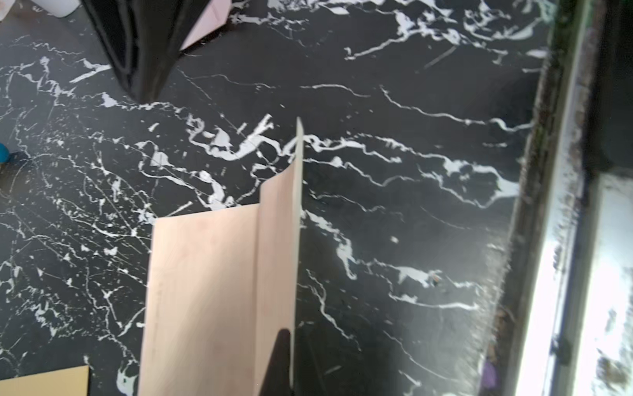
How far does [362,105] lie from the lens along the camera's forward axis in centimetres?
18.9

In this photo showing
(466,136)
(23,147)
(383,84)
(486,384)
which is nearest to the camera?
(486,384)

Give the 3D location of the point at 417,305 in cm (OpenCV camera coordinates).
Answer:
(5.4, 5.5, 14.8)

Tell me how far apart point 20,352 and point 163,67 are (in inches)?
10.90

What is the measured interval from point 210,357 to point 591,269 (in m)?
0.210

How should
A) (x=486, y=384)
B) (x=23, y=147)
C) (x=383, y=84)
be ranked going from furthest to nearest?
(x=23, y=147) → (x=383, y=84) → (x=486, y=384)

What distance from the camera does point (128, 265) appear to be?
194mm

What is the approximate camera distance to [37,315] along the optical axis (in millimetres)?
201

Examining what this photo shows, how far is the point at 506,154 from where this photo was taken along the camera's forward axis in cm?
16.0

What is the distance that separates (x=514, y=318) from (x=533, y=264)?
28 millimetres

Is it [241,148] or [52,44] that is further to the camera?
[52,44]

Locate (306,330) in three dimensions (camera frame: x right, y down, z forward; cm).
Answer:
(-0.7, 7.4, 15.6)

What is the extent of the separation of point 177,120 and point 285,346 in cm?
21.4

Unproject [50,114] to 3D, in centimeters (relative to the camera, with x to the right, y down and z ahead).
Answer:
(-30.7, -9.0, 27.2)

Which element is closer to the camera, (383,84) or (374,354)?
(374,354)

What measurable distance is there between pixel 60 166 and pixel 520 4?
0.411m

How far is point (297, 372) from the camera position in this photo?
0.072m

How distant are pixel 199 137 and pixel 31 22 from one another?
40.1 cm

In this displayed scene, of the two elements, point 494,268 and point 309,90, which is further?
point 309,90

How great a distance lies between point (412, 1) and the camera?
0.203 meters

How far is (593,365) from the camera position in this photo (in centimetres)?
12.9

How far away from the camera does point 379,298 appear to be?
15.3 centimetres

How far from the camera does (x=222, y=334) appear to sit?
0.538 ft
